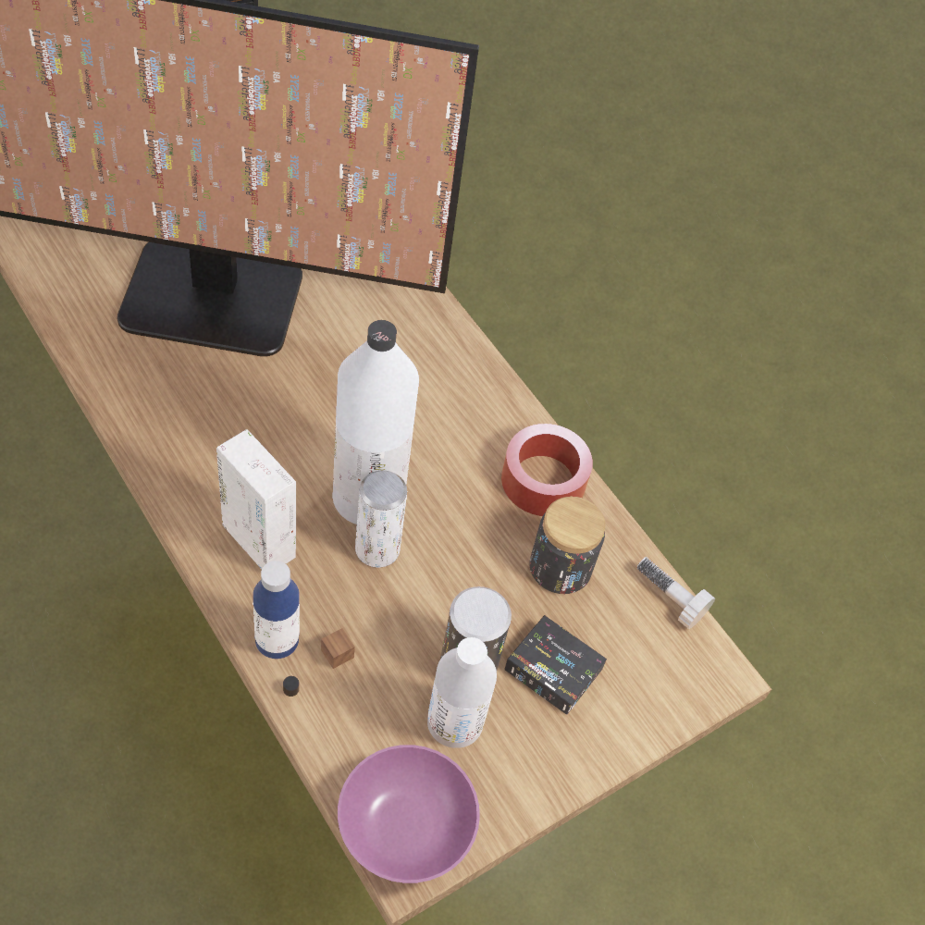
Does the cube near (338, 647) appear deeper in the image than the spot at (866, 92)? No
Could you estimate how far the monitor near (233, 153) is from the camera (feet)? A rough figure will do. Just the number. 5
From the camera, how far is the box near (257, 499) (feet)? A rough figure will do. Just the number. 5
Camera-to-jar near (567, 545) range (feet)? A rough figure will do. Just the number. 5
The spot at (1, 505) closer than 4.3 feet to the lens? No
What's the as-the-crow-flies distance from the spot at (467, 681) to the box near (257, 499) (feet)? A rough figure will do. Just the number. 1
